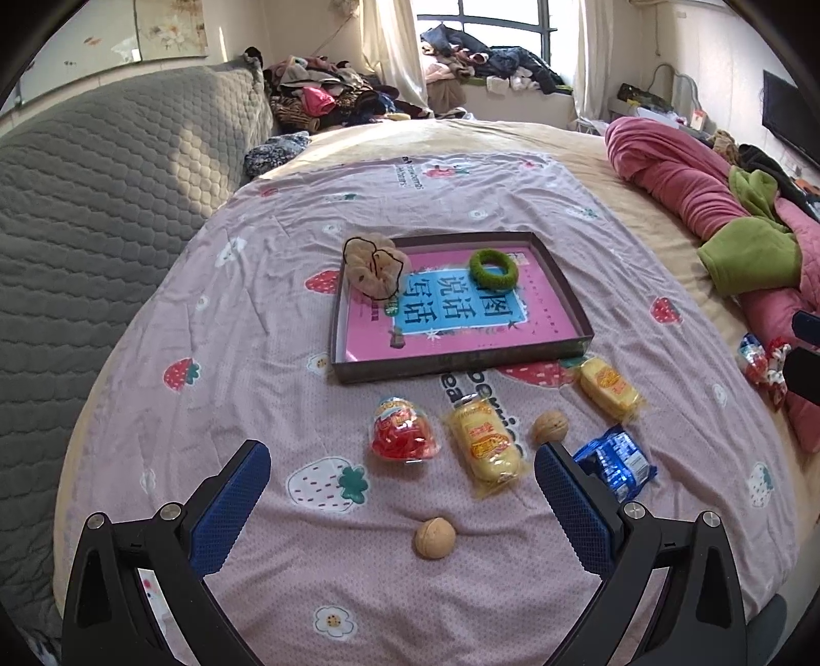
1. Work out the camera-relative left/right, up/down and forward/back move that takes the dark-rimmed tray at (451, 362) to the spot where the blue packet at (615, 461) is. [centimeters] Use signs: + is right and up and forward.
(+14.0, -8.7, -10.9)
2. With the blue packet as the destination, does the beige scrunchie travel closer to the camera or farther from the camera?
closer
3. in terms of distance from the camera, is the beige scrunchie farther or closer than the red snack cup?
farther
4. Keeping the blue packet where it is, which way must the beige scrunchie be moved to reach it, right or left?
right
5. Does the red snack cup have a width larger than 8 centimetres? Answer yes or no.
no
